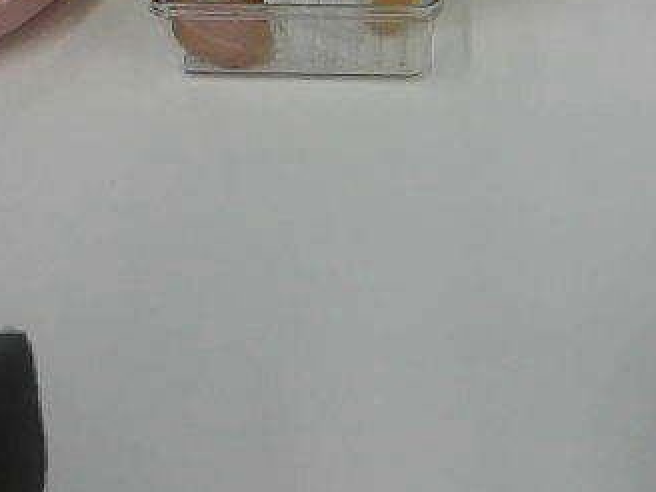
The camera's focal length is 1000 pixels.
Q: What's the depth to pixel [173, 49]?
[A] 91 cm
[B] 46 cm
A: B
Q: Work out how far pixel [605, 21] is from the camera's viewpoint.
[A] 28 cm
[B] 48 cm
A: B
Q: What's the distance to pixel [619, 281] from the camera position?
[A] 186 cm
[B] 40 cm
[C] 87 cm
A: B
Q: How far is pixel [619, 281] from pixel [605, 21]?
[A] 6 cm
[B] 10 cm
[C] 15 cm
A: C
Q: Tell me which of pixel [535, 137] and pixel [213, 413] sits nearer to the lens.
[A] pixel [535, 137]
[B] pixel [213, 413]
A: B
